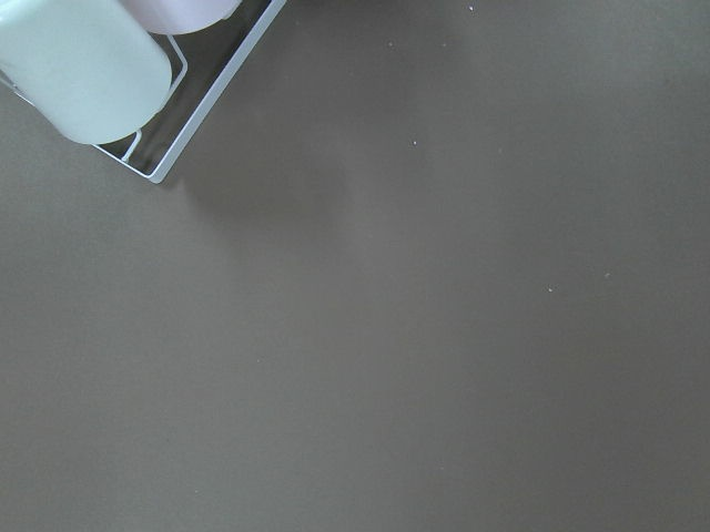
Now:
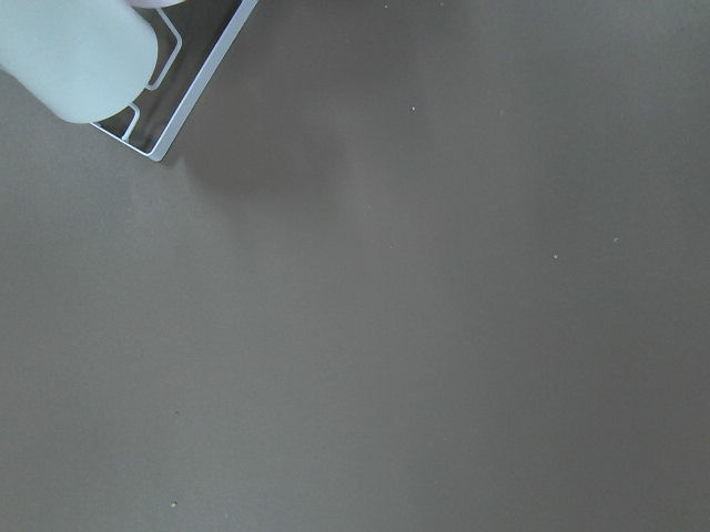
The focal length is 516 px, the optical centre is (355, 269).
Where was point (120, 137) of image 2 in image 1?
[119, 158]
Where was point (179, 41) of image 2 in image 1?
[184, 66]
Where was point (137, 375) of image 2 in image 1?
[125, 400]
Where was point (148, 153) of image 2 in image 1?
[148, 175]
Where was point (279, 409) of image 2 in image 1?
[273, 438]
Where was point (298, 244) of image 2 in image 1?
[298, 271]
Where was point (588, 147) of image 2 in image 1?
[581, 187]
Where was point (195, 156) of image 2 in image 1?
[196, 180]
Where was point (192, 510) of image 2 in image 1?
out of view
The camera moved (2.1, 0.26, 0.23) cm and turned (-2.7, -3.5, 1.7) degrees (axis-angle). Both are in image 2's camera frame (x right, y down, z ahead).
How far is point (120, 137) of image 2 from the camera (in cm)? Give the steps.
Match in image 1: (119, 158)
Lens distortion: small
Corrected for the turn = (119, 158) rotated by (2.7, 3.5, -1.7) degrees = (150, 142)
Shift in x = 150 - 120 = 30 px
Pixels from centre = 150 - 355 = -205 px
Depth = (focal length * move right - pixels from centre * move ahead) / shift = (516 * 2.1 - (-205) * 0.23) / 30 = (1083.6 - (-47.15)) / 30 = 1130.75 / 30 = 37.7 cm
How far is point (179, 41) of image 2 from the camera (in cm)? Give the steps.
Match in image 1: (184, 66)
Lens distortion: small
Corrected for the turn = (184, 66) rotated by (2.7, 3.5, -1.7) degrees = (209, 46)
Shift in x = 209 - 179 = 30 px
Pixels from centre = 209 - 355 = -146 px
Depth = (focal length * move right - pixels from centre * move ahead) / shift = (516 * 2.1 - (-146) * 0.23) / 30 = (1083.6 - (-33.58)) / 30 = 1117.18 / 30 = 37.2 cm
